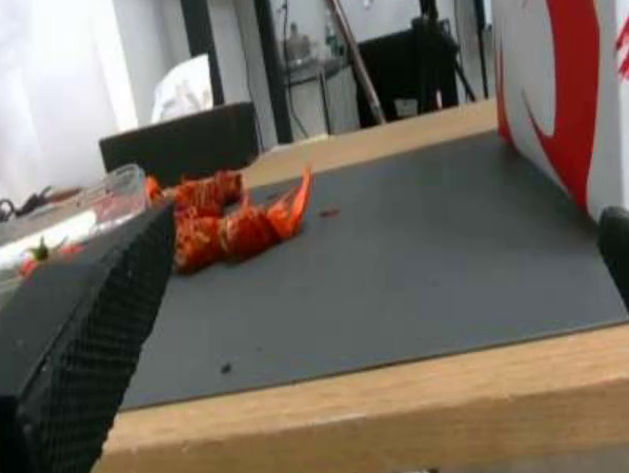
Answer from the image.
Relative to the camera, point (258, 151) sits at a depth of 869 mm.
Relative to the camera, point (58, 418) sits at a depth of 77 mm.
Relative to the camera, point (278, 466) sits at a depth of 210 mm.
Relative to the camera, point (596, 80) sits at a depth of 243 mm.
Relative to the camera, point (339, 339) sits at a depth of 254 mm.
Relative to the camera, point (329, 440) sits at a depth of 204 mm.
